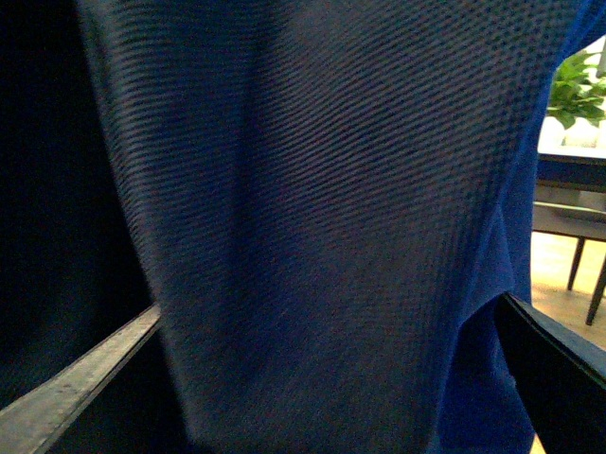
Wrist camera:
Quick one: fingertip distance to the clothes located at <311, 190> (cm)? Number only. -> 4.3
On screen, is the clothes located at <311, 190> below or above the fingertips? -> above
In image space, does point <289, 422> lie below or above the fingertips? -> below
